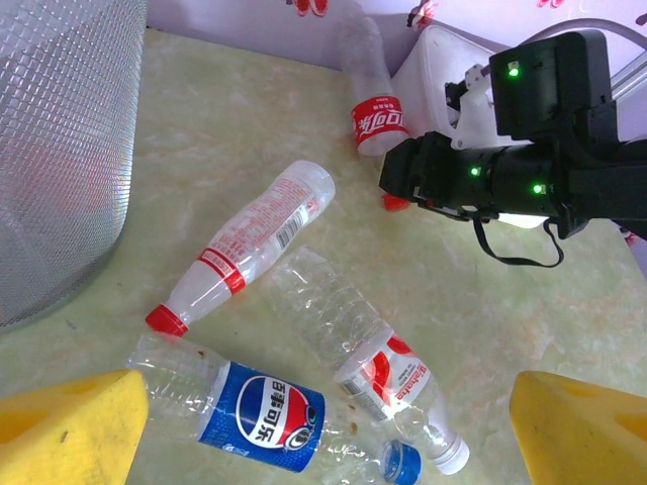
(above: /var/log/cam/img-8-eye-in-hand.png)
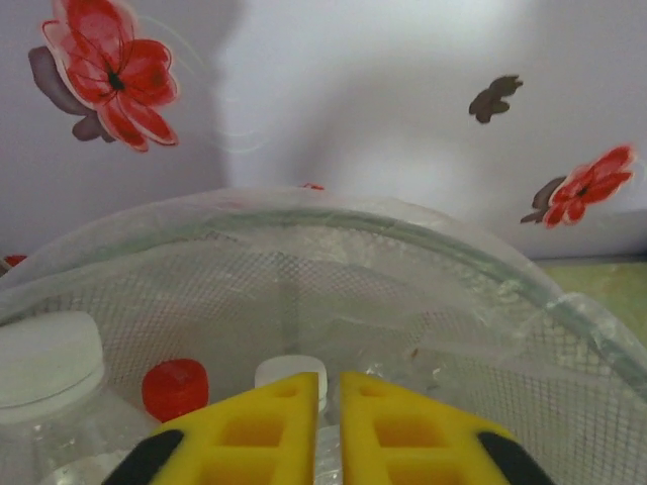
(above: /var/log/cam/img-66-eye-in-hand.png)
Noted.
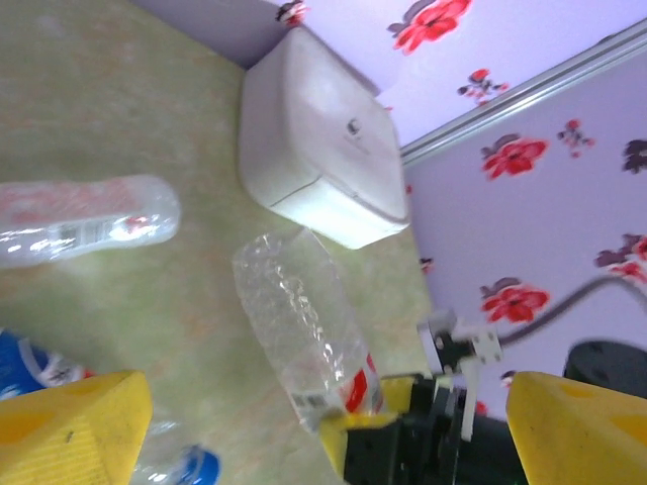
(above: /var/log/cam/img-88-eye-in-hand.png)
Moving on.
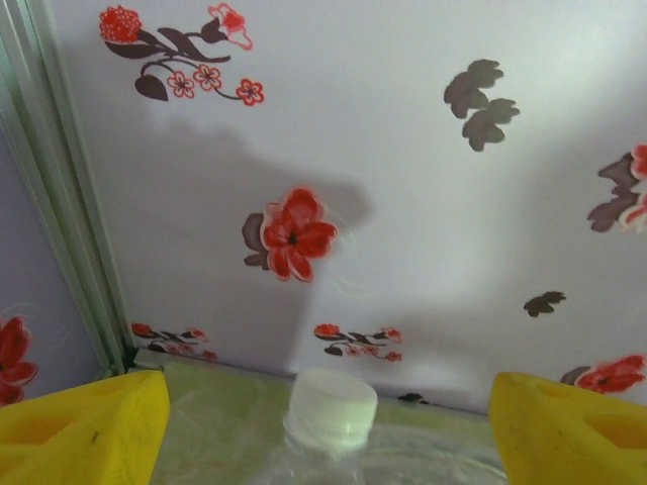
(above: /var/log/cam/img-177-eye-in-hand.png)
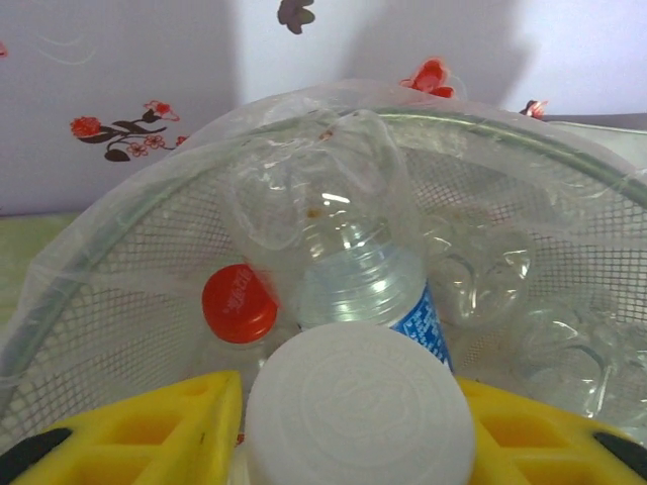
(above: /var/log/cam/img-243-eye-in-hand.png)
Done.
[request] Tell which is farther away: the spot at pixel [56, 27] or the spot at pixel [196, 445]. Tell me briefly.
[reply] Farther: the spot at pixel [56, 27]
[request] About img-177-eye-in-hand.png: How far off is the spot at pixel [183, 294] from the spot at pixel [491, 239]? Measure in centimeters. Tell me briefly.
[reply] ~33.6 cm
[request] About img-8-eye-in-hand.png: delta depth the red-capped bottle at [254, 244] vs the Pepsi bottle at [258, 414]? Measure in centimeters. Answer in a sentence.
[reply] I'd say 6.2 cm.
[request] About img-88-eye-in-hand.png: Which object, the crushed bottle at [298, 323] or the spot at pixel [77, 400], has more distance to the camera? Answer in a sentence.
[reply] It's the crushed bottle at [298, 323].
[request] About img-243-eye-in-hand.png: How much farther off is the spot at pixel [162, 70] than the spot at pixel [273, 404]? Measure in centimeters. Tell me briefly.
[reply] By about 29.1 cm.
